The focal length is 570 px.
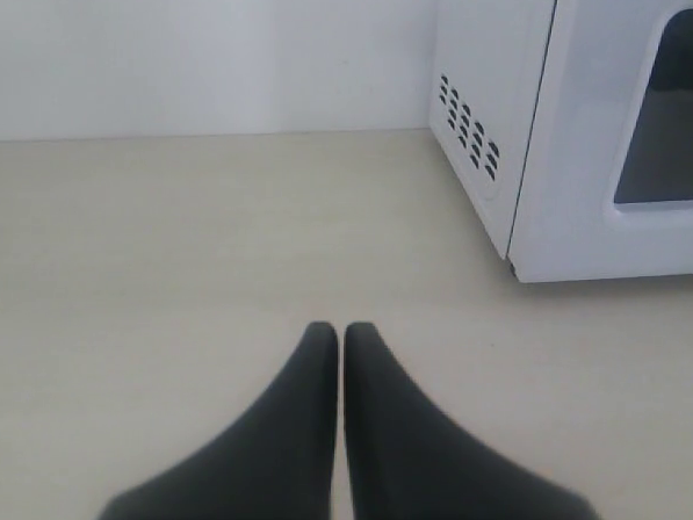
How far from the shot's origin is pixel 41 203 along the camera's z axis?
542 mm

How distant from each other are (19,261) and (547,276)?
1.344 ft

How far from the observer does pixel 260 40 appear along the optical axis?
0.590 m

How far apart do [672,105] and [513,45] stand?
4.08 inches

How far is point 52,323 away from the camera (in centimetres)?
40.5

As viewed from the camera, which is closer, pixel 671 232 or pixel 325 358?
pixel 325 358

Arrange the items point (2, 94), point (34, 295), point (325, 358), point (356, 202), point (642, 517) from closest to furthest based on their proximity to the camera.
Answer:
point (325, 358), point (642, 517), point (34, 295), point (356, 202), point (2, 94)

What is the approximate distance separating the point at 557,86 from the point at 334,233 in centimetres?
23.0

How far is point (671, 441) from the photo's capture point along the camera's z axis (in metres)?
0.321

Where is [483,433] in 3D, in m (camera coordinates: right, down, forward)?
(0.077, 0.097, 0.326)

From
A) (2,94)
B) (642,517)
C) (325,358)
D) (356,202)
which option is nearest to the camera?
(325,358)

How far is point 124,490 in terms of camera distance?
0.301m

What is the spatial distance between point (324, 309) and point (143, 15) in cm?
37.2

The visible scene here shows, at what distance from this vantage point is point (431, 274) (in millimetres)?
446

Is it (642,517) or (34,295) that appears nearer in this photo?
(642,517)

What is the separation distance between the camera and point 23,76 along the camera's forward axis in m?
0.602

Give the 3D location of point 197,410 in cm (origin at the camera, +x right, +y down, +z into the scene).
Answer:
(-8.7, 8.8, 34.1)

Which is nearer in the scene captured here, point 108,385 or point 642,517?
point 642,517

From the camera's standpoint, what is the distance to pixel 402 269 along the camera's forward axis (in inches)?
17.74

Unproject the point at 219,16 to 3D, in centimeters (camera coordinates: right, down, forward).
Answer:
(-12.8, -24.7, 57.4)

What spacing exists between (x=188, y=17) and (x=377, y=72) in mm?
204

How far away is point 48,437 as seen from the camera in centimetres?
32.8

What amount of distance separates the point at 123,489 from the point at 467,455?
28.3 centimetres
